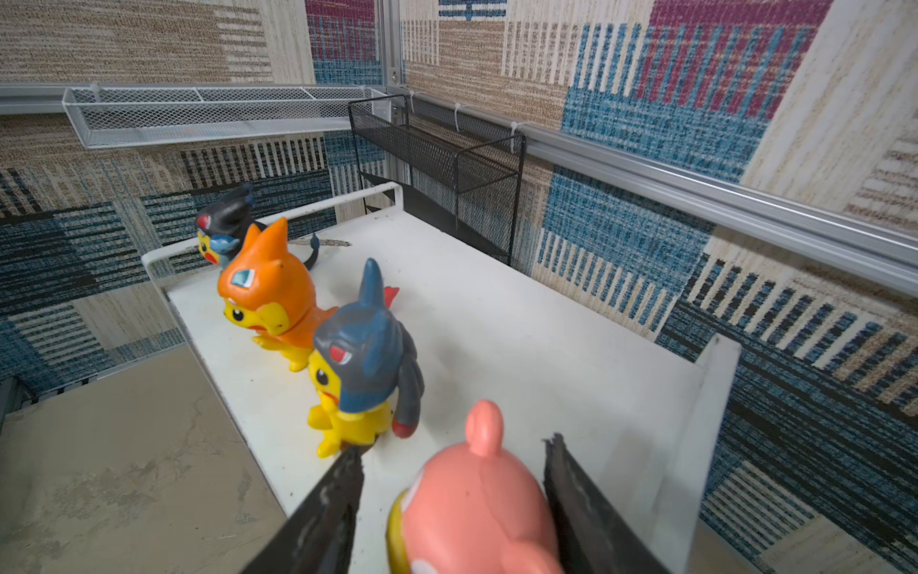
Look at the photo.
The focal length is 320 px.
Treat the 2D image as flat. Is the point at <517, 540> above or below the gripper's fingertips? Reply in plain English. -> The point at <517, 540> appears below the gripper's fingertips in the 2D image.
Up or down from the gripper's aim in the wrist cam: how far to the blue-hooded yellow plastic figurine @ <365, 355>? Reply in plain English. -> Just 1.8 cm up.
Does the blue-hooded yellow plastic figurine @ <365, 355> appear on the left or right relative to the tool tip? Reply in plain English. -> From what I can see, left.
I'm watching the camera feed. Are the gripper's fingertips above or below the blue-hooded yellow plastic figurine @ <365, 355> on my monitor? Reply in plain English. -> The gripper's fingertips appear below the blue-hooded yellow plastic figurine @ <365, 355> in the picture.
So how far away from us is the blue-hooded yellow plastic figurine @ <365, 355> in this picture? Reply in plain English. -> 10.9 cm.
